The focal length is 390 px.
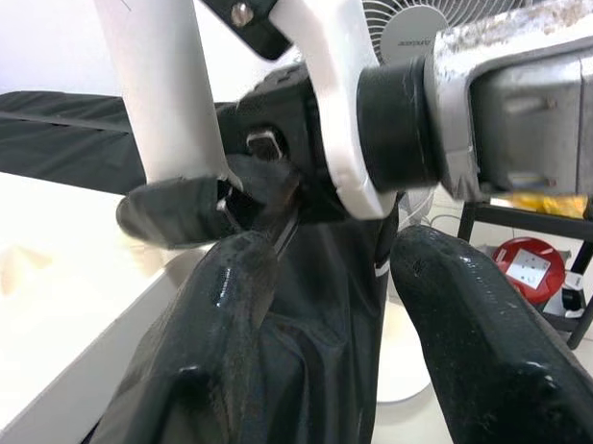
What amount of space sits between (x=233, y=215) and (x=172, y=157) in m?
0.03

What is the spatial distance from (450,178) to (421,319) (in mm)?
43

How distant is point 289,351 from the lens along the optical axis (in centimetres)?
15.4

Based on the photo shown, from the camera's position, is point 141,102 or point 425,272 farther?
point 141,102

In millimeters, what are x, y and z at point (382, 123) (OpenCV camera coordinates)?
(24, -27, 106)

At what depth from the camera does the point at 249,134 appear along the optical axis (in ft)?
0.42

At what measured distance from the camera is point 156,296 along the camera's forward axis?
0.452ft

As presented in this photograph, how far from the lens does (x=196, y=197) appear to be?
11.5 cm

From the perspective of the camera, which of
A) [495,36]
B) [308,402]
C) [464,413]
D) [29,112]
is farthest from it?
[29,112]

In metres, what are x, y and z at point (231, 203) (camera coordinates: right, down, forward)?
(-0.019, -0.005, 0.113)

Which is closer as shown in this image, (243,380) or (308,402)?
(243,380)

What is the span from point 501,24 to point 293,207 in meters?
0.07

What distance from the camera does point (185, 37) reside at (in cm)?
11.3

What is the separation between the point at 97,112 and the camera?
0.44m

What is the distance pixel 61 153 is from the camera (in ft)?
1.19

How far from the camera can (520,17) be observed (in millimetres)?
89

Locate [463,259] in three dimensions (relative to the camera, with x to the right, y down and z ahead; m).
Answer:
(0.032, 0.007, 0.073)

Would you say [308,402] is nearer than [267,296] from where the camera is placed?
No

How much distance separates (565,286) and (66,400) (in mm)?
1119

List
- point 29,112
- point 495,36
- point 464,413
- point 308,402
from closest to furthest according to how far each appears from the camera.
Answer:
point 464,413, point 495,36, point 308,402, point 29,112

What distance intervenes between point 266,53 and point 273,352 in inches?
4.28

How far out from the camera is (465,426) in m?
0.06

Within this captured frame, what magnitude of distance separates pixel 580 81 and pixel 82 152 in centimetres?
38.0
